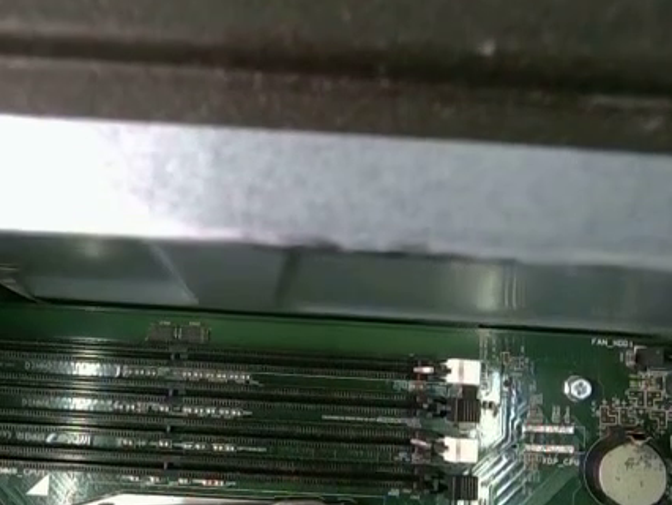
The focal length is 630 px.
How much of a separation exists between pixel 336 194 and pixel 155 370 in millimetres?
151

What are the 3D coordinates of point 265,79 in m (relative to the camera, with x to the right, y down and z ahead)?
(-0.004, -0.010, 0.036)

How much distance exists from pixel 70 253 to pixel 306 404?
0.08 metres

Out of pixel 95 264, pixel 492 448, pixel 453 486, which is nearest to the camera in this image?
pixel 95 264

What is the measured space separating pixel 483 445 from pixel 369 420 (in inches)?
1.37

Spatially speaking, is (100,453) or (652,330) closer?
(100,453)

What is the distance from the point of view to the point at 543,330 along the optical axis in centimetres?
19.3

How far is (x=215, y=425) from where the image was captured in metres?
0.17

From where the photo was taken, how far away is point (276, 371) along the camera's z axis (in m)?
0.18

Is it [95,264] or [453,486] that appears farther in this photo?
[453,486]

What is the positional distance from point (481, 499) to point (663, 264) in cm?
16.1

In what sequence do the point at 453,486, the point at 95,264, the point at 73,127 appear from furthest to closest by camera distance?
the point at 453,486
the point at 95,264
the point at 73,127

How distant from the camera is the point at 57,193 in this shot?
0.03 m

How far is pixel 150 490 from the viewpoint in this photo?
168mm

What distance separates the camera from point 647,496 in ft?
0.59

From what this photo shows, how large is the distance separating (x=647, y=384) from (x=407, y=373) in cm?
7.4

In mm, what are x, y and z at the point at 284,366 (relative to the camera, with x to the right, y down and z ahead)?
(-15, 33, 178)

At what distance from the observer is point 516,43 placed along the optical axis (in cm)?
3.7

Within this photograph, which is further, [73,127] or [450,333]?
[450,333]

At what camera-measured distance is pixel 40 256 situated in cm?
13.6

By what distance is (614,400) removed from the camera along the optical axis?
190 millimetres

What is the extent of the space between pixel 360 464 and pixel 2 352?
4.24 inches

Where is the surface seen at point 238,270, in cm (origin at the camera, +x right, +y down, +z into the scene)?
(-1.8, 0.3, 11.5)
